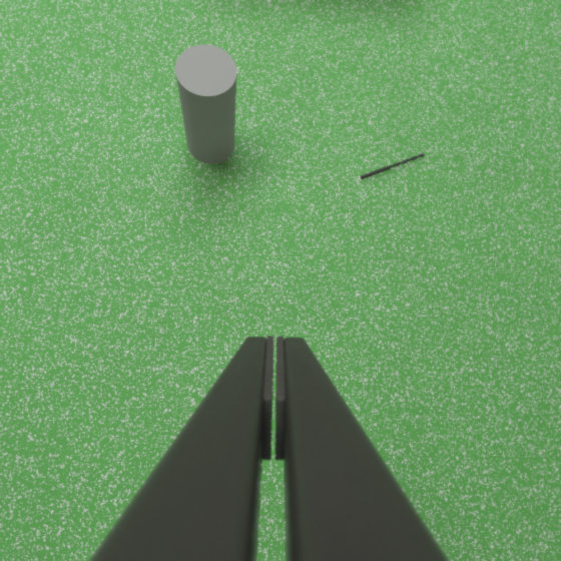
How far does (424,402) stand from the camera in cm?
30.7

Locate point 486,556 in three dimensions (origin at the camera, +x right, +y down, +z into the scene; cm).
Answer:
(13.7, 18.3, 28.7)

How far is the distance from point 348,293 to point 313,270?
0.031 metres

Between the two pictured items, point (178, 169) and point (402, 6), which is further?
point (402, 6)

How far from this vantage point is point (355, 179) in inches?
13.54

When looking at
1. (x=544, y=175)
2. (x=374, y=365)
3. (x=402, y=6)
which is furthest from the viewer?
(x=402, y=6)

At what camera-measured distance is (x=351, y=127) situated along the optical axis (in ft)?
1.166

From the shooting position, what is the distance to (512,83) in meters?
0.387

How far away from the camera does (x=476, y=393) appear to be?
0.313 meters

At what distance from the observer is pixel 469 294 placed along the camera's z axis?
1.088ft

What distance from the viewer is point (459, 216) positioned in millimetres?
347

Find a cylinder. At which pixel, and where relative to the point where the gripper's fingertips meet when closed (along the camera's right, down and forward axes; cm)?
(207,101), offset (-4.2, -13.1, 13.7)

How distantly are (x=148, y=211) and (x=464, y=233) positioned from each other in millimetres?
245

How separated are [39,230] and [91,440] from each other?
0.148 m

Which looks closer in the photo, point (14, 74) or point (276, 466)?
point (276, 466)

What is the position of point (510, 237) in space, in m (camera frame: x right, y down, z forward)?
(0.185, -0.034, 0.348)

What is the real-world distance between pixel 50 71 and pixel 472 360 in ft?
1.276

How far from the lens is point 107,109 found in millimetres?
333
